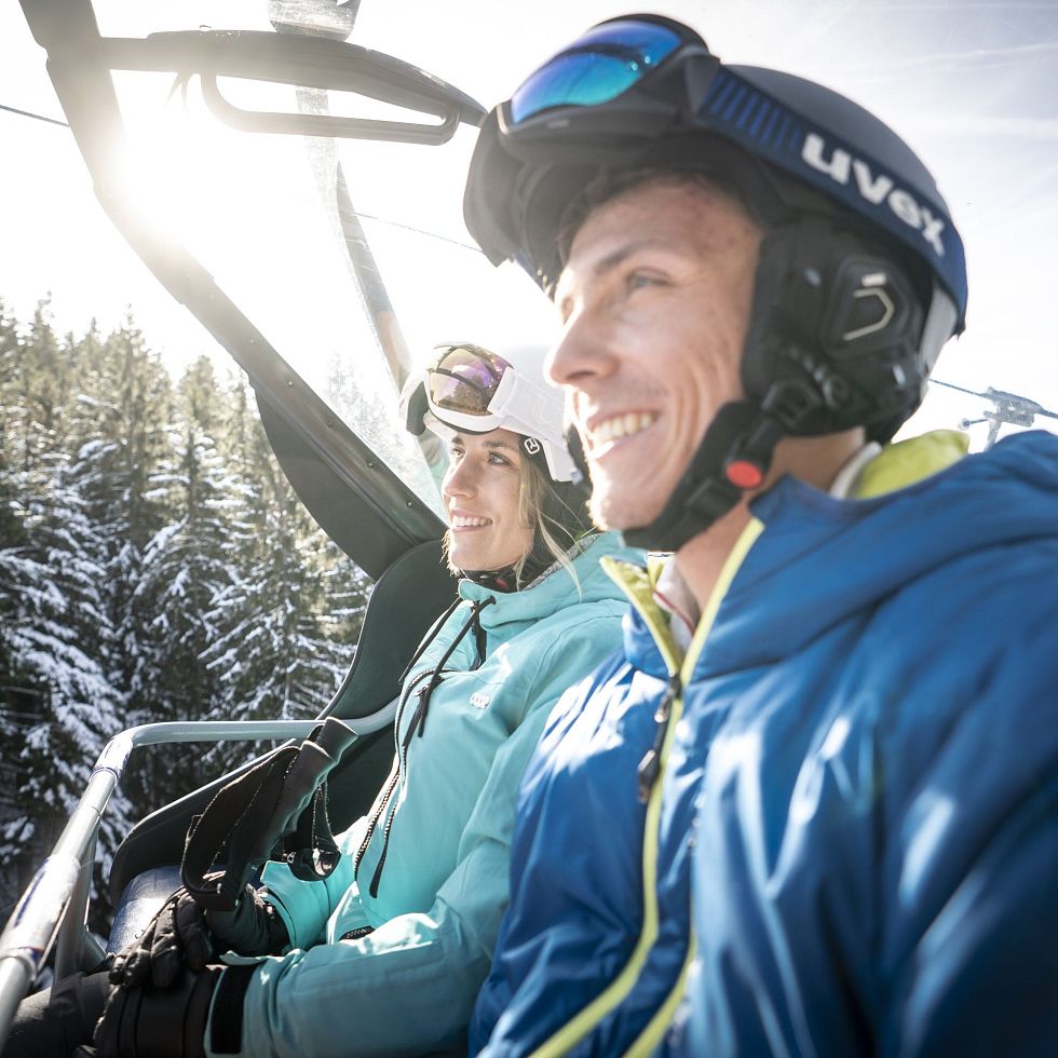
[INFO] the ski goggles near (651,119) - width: 17 cm.
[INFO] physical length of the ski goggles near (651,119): 26 cm.
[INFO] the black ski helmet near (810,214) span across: 26 cm.
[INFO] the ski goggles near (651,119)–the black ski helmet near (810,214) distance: 11 cm.
